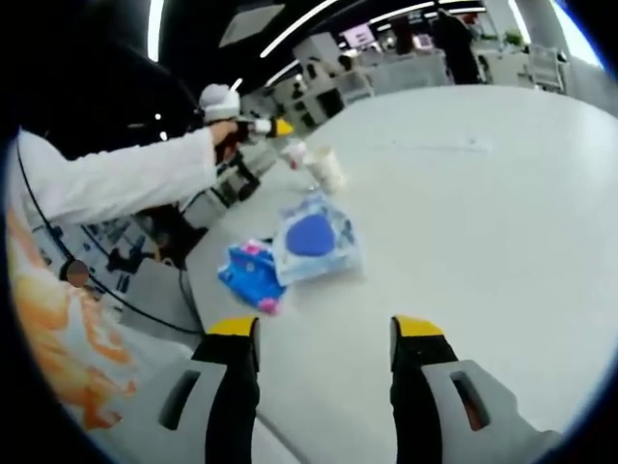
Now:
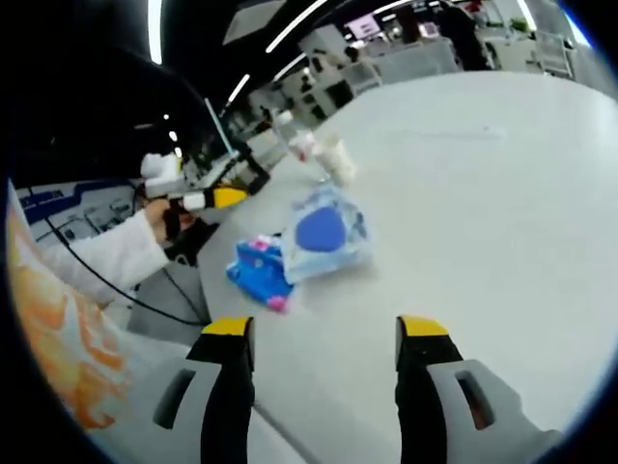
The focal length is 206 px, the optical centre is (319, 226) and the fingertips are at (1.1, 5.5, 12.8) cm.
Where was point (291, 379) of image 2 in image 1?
[285, 379]
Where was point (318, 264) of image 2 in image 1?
[309, 268]
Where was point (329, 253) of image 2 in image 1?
[319, 258]
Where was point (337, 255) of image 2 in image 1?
[326, 260]
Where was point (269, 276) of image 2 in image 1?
[261, 279]
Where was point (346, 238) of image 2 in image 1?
[335, 243]
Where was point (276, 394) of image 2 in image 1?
[271, 395]
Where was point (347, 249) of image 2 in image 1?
[336, 254]
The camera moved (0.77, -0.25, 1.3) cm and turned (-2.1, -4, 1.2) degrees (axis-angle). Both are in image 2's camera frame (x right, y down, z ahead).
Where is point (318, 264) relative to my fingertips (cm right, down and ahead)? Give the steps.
Match in image 1: (309, 268)
Lens distortion: small
Corrected for the turn = (309, 268) rotated by (2.1, 4, -1.2) degrees = (324, 260)
Shift in x = 324 - 318 = 6 px, too small to triangulate
Depth: about 24.7 cm
Right of the camera = (x - centre x) * depth / focal length = (318 - 319) * 24.7 / 206 = -0.1 cm
Down from the camera = (y - centre y) * depth / focal length = (264 - 226) * 24.7 / 206 = 4.6 cm
Offset = (right, down, depth) - fingertips = (-0.1, 4.6, 24.7) - (1.1, 5.5, 12.8) = (-1.2, -0.9, 11.9) cm
If I closed now, would that point be between the fingertips? no
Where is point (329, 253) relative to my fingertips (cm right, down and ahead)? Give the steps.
Match in image 1: (319, 258)
Lens distortion: small
Corrected for the turn = (319, 258) rotated by (2.1, 4, -1.2) degrees = (334, 250)
Shift in x = 334 - 329 = 5 px, too small to triangulate
Depth: about 26.5 cm
Right of the camera = (x - centre x) * depth / focal length = (329 - 319) * 26.5 / 206 = 1.3 cm
Down from the camera = (y - centre y) * depth / focal length = (253 - 226) * 26.5 / 206 = 3.5 cm
Offset = (right, down, depth) - fingertips = (1.3, 3.5, 26.5) - (1.1, 5.5, 12.8) = (0.2, -2.0, 13.7) cm
If I closed now, would that point be between the fingertips? no
